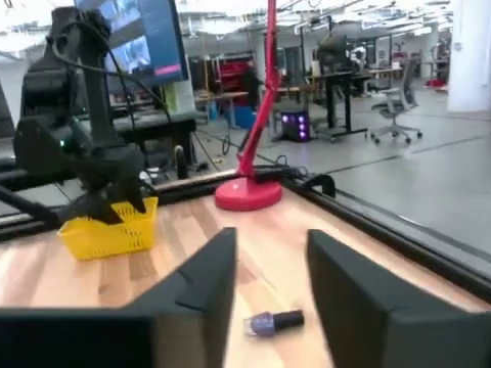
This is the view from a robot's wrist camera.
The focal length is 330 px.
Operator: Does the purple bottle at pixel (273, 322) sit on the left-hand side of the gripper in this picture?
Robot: No.
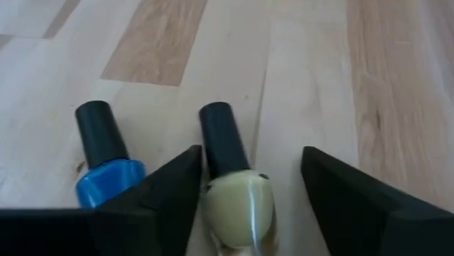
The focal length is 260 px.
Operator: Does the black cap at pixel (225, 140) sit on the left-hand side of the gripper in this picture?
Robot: Yes.
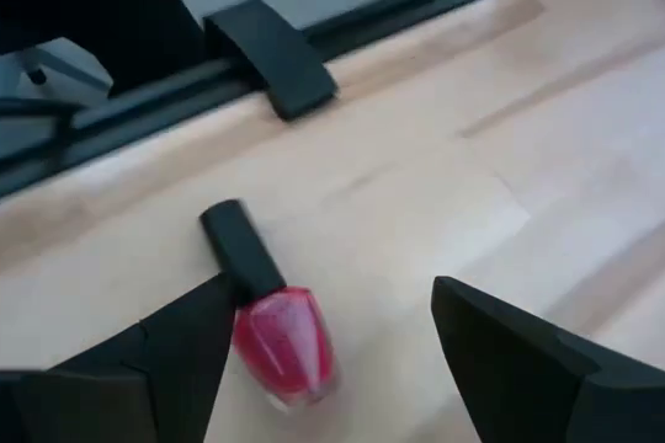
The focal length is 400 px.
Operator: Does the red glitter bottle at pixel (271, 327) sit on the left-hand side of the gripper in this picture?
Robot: Yes.
